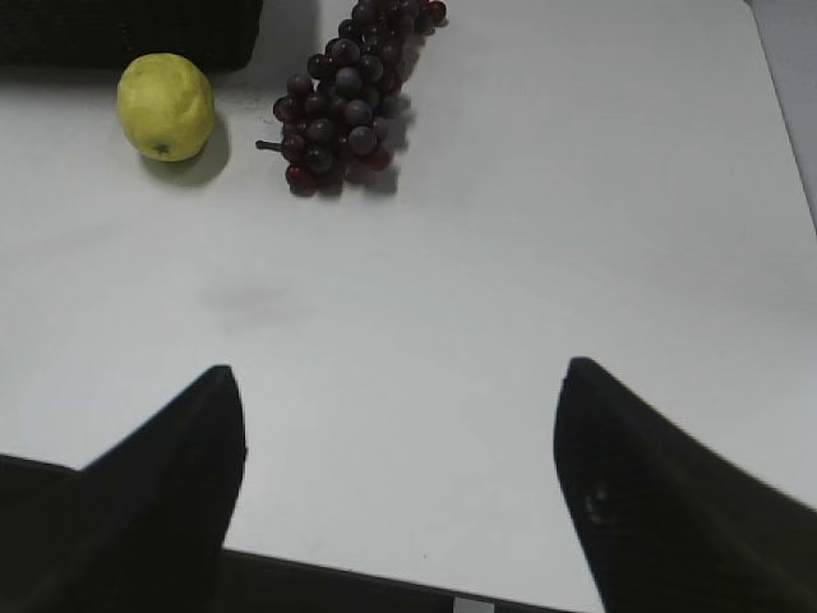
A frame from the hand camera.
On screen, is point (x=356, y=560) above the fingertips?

no

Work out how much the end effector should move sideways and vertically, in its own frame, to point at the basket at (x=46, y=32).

left by 226 millimetres, up by 52 millimetres

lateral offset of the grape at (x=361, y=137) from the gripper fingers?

left by 20 millimetres

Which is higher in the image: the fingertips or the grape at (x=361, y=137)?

the grape at (x=361, y=137)

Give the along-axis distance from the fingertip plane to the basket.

approx. 347 millimetres

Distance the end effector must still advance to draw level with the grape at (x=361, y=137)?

approx. 274 millimetres

